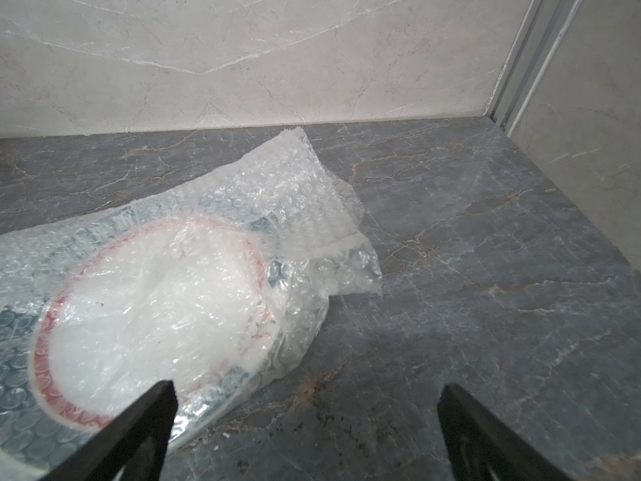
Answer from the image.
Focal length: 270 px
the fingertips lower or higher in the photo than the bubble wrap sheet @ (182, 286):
lower
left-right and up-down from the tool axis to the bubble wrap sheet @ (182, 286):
left: 94 millimetres; down: 23 millimetres
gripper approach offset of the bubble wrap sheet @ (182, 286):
93 millimetres
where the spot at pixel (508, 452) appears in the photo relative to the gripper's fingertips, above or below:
below
